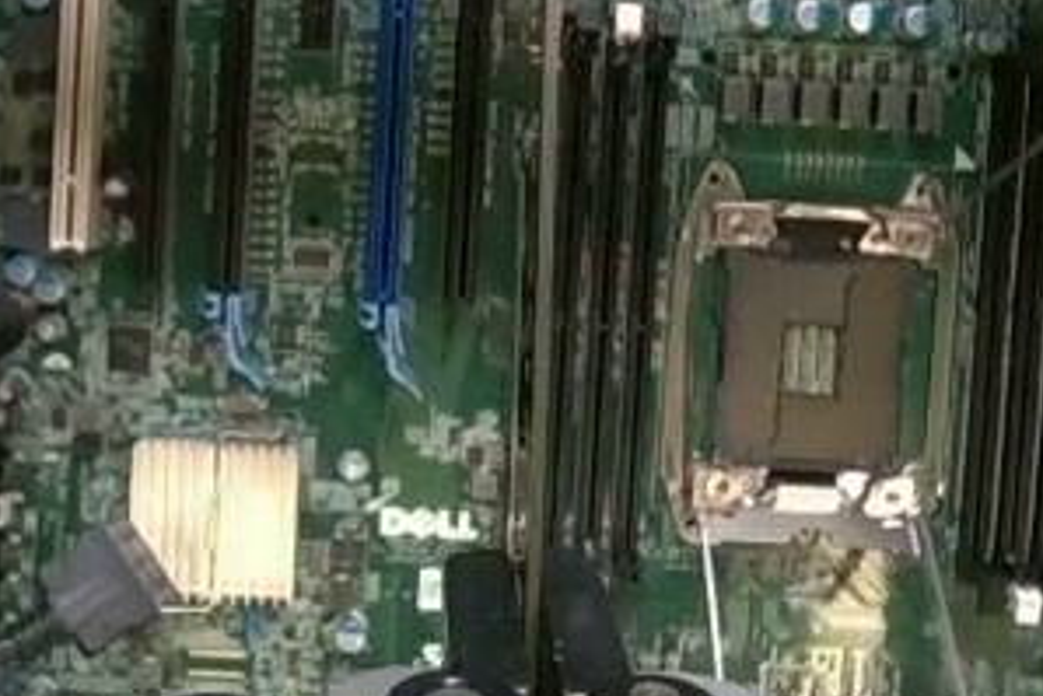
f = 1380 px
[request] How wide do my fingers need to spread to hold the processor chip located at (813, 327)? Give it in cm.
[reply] 4.8 cm
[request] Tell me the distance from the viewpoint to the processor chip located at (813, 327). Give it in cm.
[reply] 36.9 cm
